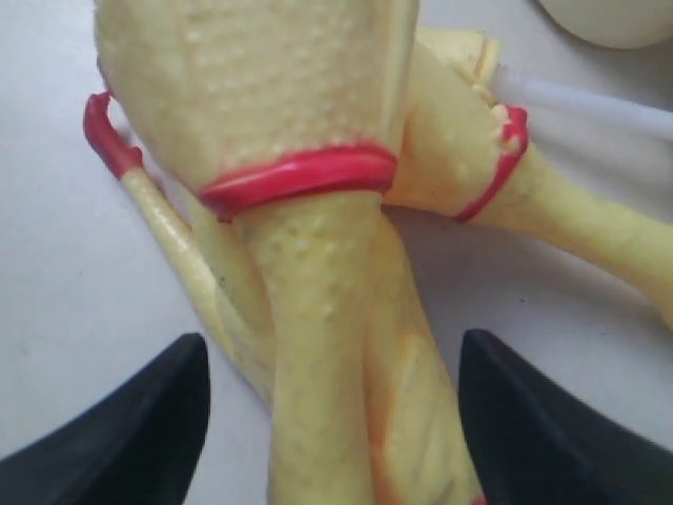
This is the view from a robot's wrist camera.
Query: Compute the depth of the point at column 497, row 238 in camera coordinates. [metres] Format: JSON
Result: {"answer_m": 0.249}
Query: Compute the depth of the point at column 240, row 181 in camera coordinates. [metres] Format: JSON
Result: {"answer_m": 0.116}
Query: Compute the depth of the point at column 369, row 27 in camera coordinates. [metres] Format: JSON
Result: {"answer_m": 0.123}
Query: Compute the depth of the point at column 516, row 480 in camera coordinates. [metres] Format: JSON
Result: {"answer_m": 0.089}
Query: Compute the depth of the point at column 187, row 314 in camera coordinates. [metres] Format: JSON
Result: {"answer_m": 0.231}
Query: Compute the depth of the point at column 252, row 337 in camera coordinates. [metres] Format: JSON
Result: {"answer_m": 0.161}
Query: Looking at this photo, what's the depth of the point at column 47, row 379? [metres] Format: JSON
Result: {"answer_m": 0.221}
